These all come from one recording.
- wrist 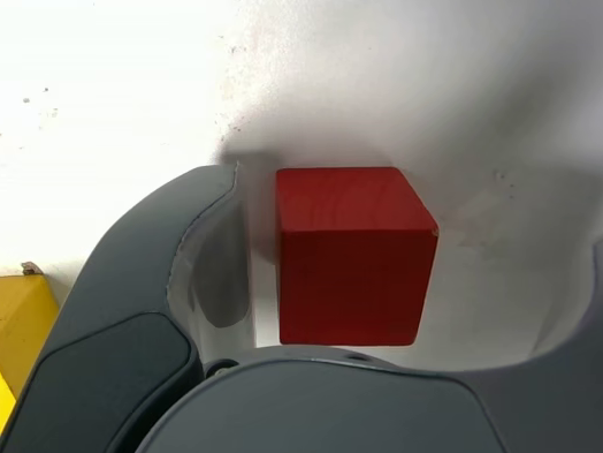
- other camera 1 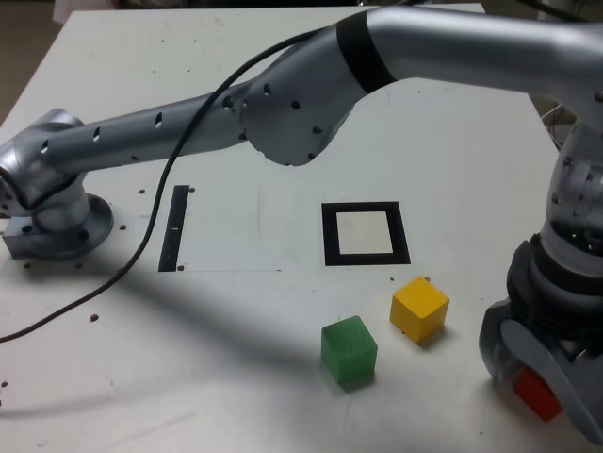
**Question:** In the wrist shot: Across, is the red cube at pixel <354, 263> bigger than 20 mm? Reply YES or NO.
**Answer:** YES

